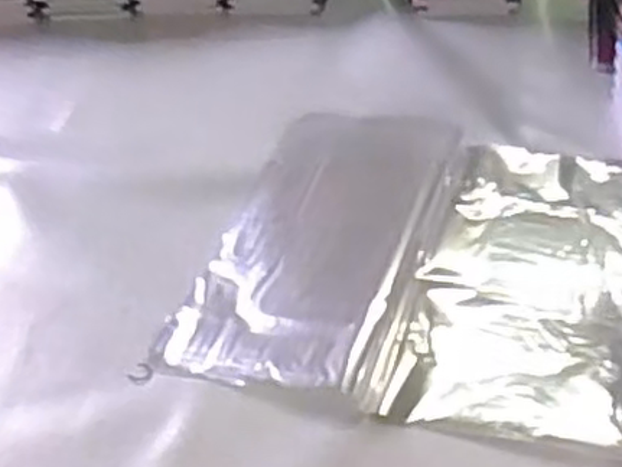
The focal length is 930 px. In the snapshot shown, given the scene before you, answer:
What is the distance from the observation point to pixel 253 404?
53.4cm

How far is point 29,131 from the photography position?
0.786 meters

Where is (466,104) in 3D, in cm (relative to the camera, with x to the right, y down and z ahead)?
(12.0, -9.9, 72.1)

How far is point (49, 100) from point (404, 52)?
309 millimetres

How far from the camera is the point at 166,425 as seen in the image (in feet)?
1.752

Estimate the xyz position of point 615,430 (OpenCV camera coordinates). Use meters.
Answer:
(0.165, 0.107, 0.494)

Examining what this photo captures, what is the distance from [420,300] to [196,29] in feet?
1.404

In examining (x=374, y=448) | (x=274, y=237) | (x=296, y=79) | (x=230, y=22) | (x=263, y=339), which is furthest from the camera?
(x=230, y=22)

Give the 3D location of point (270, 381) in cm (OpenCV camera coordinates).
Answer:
(-2.4, 8.7, 54.4)

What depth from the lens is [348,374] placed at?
537 millimetres

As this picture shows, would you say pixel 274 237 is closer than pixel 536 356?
No

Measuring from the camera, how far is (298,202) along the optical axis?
2.162 feet

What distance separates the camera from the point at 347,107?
2.425ft

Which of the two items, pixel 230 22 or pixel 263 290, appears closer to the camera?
pixel 263 290

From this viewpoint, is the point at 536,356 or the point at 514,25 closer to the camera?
the point at 536,356

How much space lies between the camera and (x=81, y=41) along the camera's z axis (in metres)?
0.902

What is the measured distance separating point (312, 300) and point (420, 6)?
37.1 centimetres

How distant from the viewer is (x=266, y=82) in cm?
79.4

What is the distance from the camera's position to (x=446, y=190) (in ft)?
2.136

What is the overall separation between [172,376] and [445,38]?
1.361 ft

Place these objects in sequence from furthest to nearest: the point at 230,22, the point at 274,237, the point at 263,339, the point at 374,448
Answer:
the point at 230,22 → the point at 274,237 → the point at 263,339 → the point at 374,448

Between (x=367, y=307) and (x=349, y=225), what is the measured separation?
79 mm

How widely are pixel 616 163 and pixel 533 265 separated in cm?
12.2
